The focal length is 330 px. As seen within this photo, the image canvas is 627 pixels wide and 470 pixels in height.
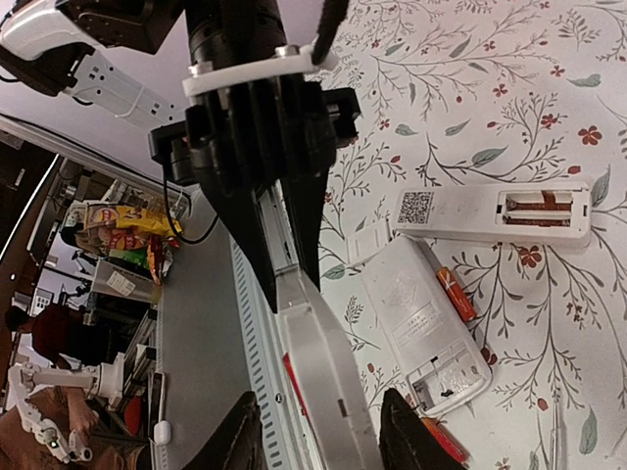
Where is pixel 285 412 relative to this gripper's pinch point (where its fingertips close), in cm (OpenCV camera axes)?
(-3.0, 12.5, 20.4)

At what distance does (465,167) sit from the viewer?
0.801 ft

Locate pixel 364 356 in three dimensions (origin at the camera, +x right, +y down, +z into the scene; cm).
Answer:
(4.1, 10.1, 25.9)

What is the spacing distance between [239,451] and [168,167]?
126mm

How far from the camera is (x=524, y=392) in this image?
0.511 ft

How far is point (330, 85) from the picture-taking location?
466 mm

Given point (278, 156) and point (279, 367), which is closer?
point (278, 156)

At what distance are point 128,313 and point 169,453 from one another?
126.69 inches

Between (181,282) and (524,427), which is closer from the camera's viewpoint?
(524,427)

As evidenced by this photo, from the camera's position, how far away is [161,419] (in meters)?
0.528

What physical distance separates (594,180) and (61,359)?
9.286ft

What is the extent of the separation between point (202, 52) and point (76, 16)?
99 mm

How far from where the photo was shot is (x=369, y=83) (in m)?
0.388

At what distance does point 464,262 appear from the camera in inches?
8.70

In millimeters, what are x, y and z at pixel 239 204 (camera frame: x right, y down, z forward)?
(-34, -13, 148)

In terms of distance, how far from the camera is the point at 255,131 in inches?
2.74

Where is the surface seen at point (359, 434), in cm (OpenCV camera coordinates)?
(1.0, 4.5, 6.5)

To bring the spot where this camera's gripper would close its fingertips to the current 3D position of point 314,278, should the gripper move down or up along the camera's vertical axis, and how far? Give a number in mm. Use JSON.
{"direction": "up", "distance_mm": 30}

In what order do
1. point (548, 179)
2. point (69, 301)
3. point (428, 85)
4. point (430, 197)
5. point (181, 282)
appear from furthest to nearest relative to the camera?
point (69, 301), point (181, 282), point (428, 85), point (430, 197), point (548, 179)

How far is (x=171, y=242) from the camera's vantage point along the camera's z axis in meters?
0.781

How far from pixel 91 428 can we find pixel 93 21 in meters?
0.932

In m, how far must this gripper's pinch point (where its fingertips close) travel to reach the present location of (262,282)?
0.080

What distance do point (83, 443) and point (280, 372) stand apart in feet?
2.505

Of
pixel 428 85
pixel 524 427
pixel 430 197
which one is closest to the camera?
pixel 524 427

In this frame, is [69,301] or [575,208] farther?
[69,301]

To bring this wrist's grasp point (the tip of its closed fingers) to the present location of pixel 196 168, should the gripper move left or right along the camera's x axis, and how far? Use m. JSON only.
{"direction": "left", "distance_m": 0.030}

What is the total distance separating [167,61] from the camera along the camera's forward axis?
1.909 feet
